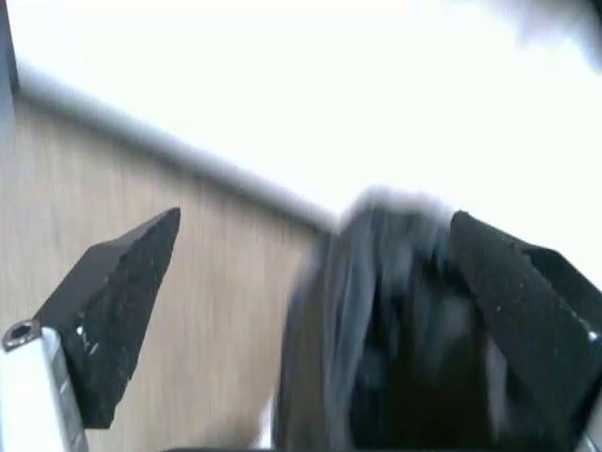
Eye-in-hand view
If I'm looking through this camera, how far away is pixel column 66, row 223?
~19 in.

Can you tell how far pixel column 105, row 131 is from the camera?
~20 in.

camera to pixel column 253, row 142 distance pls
~20 in.

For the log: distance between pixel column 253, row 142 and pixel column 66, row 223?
~11 in.

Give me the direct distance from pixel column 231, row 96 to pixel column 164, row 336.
~10 in.

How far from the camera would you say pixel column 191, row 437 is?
~17 in.

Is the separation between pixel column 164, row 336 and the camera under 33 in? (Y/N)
Y.

